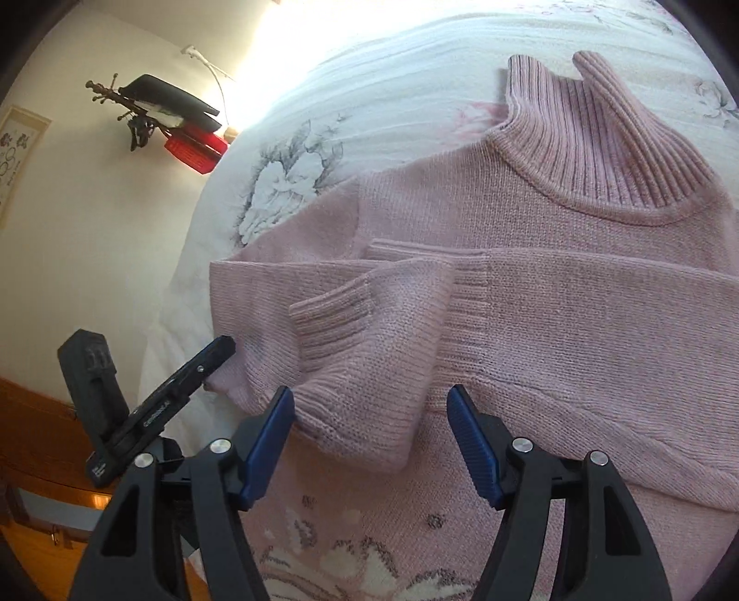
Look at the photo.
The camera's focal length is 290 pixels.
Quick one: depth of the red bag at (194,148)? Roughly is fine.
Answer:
Approximately 136 centimeters.
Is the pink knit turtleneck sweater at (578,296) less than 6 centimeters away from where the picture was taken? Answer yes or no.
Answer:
no
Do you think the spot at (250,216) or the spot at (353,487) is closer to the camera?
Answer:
It's the spot at (353,487).
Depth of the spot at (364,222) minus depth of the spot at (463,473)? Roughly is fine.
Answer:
Something like 5 centimeters.
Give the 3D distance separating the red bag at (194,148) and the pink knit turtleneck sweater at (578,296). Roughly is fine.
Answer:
It comes to 208 centimeters.
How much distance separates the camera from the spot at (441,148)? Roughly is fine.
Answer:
About 17 centimeters.
